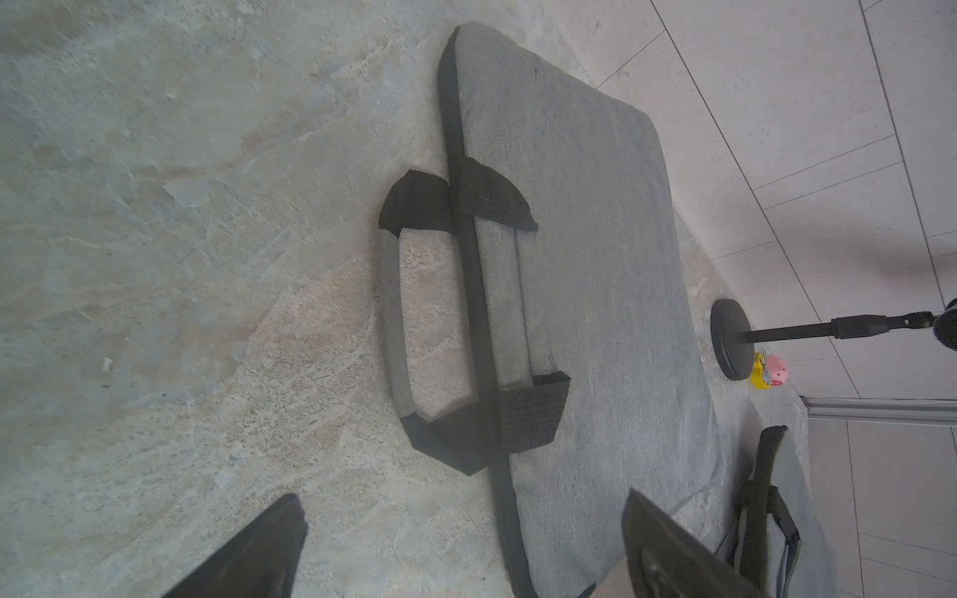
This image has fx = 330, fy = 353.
how far the black strap at (533, 405) from gripper fingers
12.1 cm
You're trying to reach the bag at (589, 420). Move left or right?
right
What is the depth gap between the gripper fingertips and the bag at (589, 420), along the approach direction only?
11.5 cm
